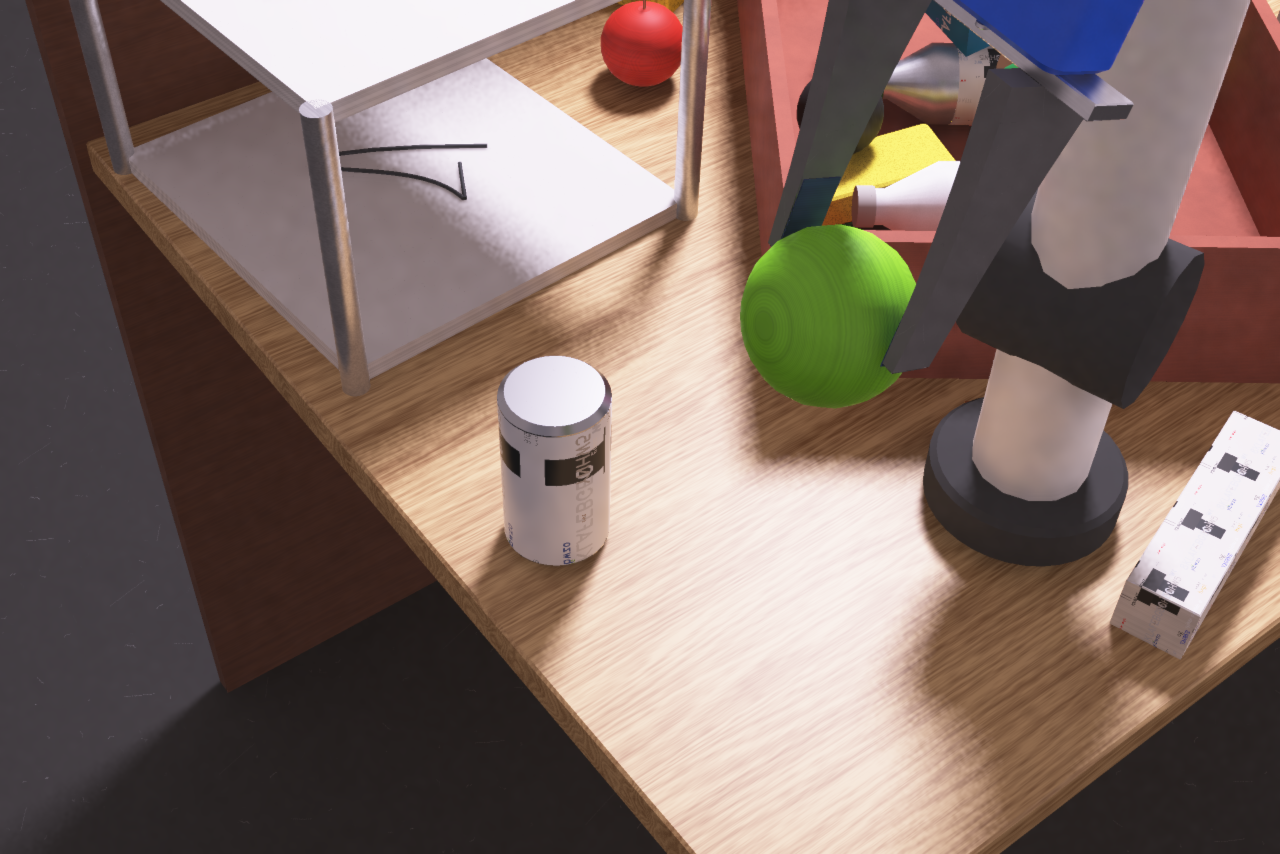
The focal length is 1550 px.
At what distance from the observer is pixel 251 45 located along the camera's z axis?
946mm

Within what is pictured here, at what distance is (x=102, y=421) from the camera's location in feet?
6.841

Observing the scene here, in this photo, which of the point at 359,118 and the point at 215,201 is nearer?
the point at 215,201

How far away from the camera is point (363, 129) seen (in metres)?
1.247

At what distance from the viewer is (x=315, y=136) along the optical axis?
0.902 m

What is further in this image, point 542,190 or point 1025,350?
point 542,190

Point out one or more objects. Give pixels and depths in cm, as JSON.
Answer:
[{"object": "can", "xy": [555, 459], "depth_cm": 88.0}]

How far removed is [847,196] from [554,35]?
14.75 inches

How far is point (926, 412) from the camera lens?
41.57 inches

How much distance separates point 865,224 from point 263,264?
1.433 ft

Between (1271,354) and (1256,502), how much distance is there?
0.163 metres

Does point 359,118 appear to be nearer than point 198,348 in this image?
Yes

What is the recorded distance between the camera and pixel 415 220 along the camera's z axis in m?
1.166

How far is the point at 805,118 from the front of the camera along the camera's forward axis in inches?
22.11

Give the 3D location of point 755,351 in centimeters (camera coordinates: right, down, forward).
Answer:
(4.2, -2.8, 56.9)

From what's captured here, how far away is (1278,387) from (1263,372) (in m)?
0.017

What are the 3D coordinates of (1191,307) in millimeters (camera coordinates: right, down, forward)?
(369, -80, 1035)

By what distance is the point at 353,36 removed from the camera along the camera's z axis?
0.956 meters
